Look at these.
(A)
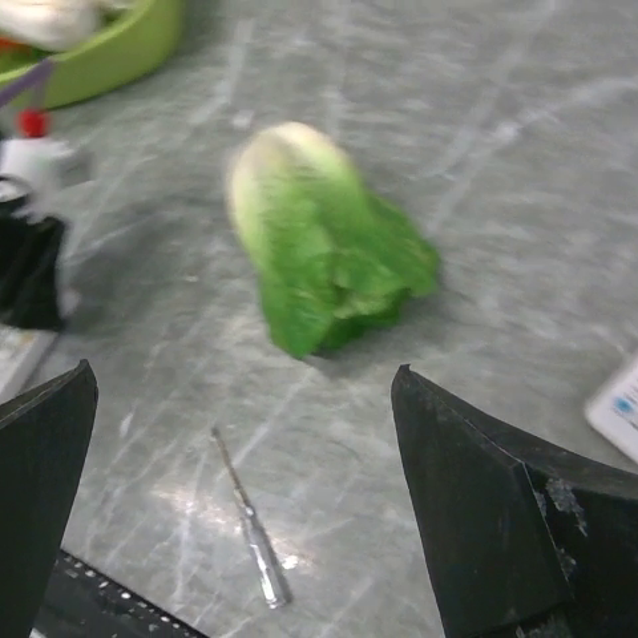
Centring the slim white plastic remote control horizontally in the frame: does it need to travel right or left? left
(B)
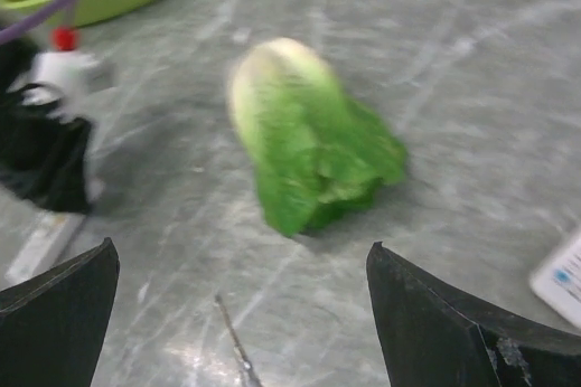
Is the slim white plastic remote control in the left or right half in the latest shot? right
